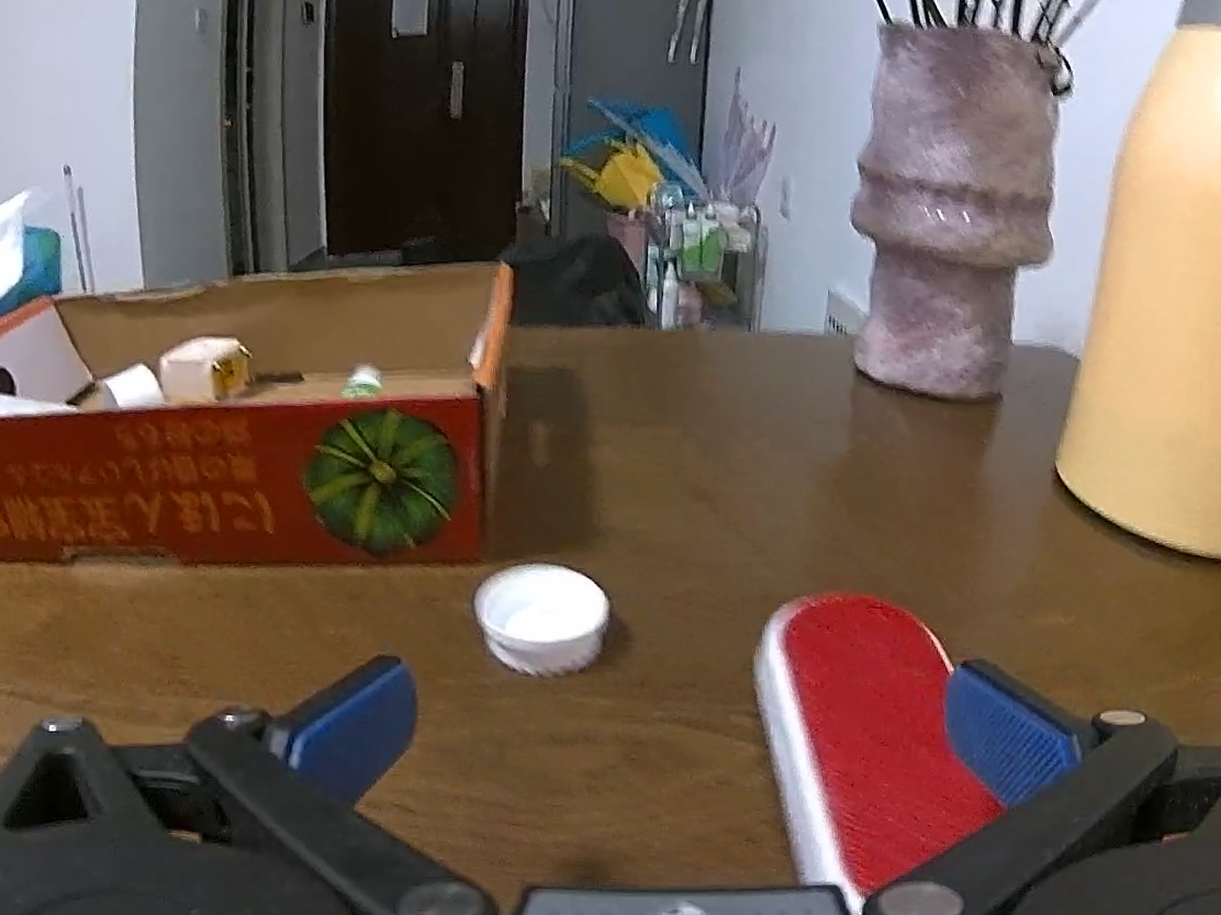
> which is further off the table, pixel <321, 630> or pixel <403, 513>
Pixel <403, 513>
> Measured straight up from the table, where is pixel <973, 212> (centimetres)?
12.6 centimeters
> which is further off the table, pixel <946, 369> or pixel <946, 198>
Pixel <946, 198>
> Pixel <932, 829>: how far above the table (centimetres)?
3.0 centimeters
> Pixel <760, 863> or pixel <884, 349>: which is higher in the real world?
Pixel <884, 349>
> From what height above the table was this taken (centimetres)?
17.1 centimeters
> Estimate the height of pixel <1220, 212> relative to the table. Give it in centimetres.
16.3 centimeters
